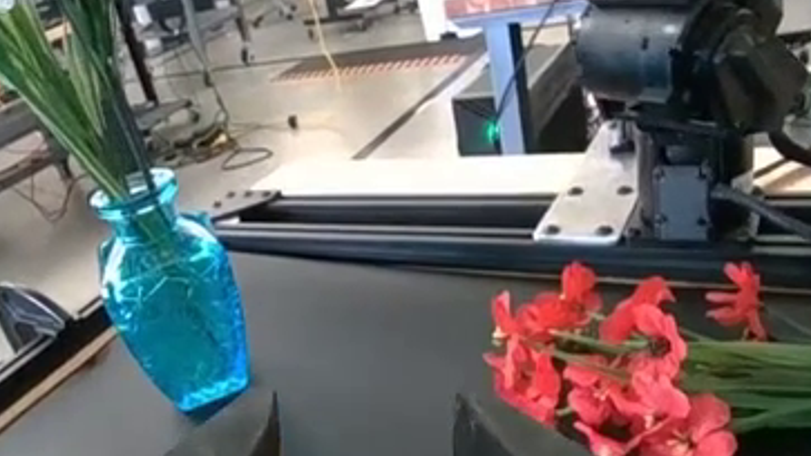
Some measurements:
Q: Assuming x increases rightward, does the red flower @ x=689, y=448 have a larger x-coordinate than the image's centre pixel?
(a) yes
(b) no
A: a
Q: Sideways bump of the blue vase with the gripper: trailing edge is left or right, camera view?
(a) left
(b) right
A: b
Q: Were the red flower @ x=689, y=448 and the blue vase swapped, would the camera then see the blue vase to the left or right of the red flower @ x=689, y=448?
(a) left
(b) right
A: b
